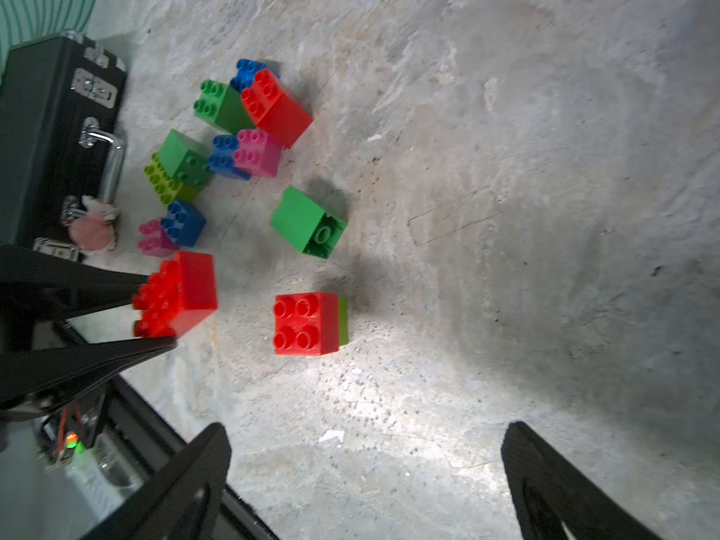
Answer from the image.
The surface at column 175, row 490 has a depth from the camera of 7.3 cm.
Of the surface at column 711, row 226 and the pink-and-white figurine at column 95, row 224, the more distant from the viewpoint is the pink-and-white figurine at column 95, row 224.
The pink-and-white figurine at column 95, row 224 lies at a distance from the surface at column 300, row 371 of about 31.9 cm.
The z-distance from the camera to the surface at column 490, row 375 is 17.7 cm.
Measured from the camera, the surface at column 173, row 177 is 28.2 cm away.
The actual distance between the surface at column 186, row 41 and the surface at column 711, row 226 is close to 48.3 cm.
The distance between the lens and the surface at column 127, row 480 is 30.7 cm.
